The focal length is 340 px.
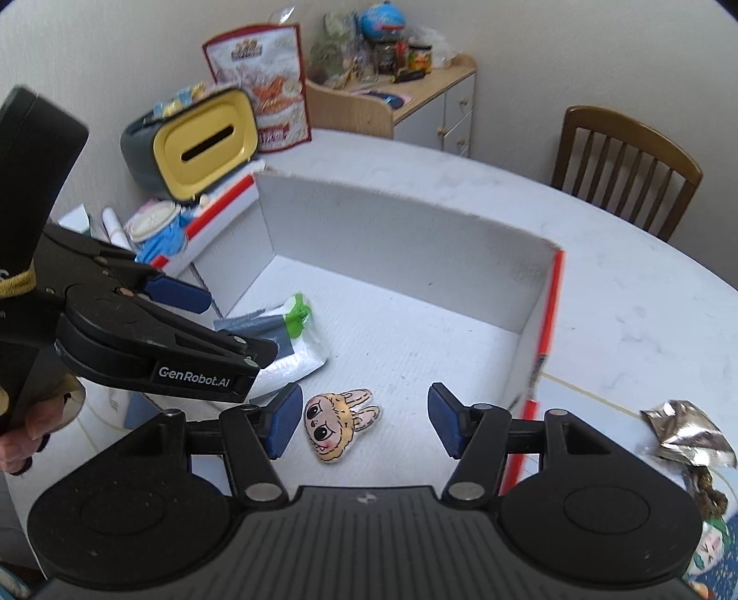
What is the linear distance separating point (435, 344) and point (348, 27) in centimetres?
80.9

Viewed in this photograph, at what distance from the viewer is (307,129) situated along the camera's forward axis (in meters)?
0.538

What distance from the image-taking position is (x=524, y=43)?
702 millimetres

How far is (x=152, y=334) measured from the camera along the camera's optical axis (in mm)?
105

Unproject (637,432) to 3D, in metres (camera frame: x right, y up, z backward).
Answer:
(0.244, -0.111, -0.224)

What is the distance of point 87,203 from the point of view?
0.427 m

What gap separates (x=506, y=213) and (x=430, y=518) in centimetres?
42.3

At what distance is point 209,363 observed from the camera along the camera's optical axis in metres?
0.124

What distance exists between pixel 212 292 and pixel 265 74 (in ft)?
1.244

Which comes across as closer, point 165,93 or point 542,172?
point 165,93

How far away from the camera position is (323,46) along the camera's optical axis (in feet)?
2.035

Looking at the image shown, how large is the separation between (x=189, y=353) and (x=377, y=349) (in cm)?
19.8

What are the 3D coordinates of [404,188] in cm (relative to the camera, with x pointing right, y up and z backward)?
(5.1, 16.3, -44.7)

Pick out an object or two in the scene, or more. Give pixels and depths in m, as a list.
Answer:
- white cardboard box (392,239): 0.288 m
- small tan bunny-faced toy (338,423): 0.229 m

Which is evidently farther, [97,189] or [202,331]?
[97,189]

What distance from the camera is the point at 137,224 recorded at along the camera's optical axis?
417 mm

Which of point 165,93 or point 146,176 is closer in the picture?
point 146,176

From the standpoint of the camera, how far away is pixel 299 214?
1.034ft
